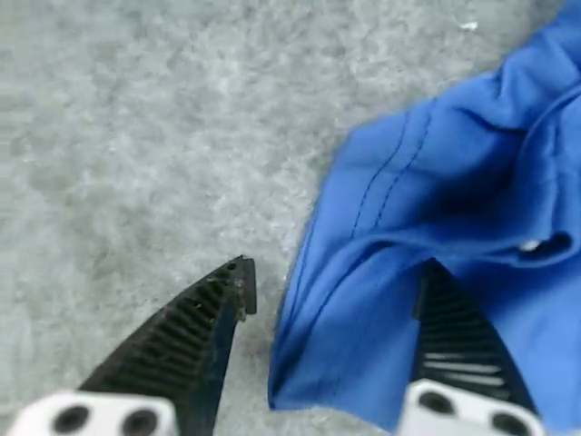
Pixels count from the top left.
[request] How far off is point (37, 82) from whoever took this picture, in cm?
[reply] It's roughly 9.7 centimetres from the lens.
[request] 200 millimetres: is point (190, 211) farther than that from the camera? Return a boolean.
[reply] False
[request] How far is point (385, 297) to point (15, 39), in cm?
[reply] It's about 11.2 centimetres.
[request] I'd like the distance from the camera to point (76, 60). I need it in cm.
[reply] It's 9.6 centimetres away.
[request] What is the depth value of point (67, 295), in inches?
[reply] Estimated at 4.9 inches.
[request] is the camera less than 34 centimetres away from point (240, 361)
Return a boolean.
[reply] True
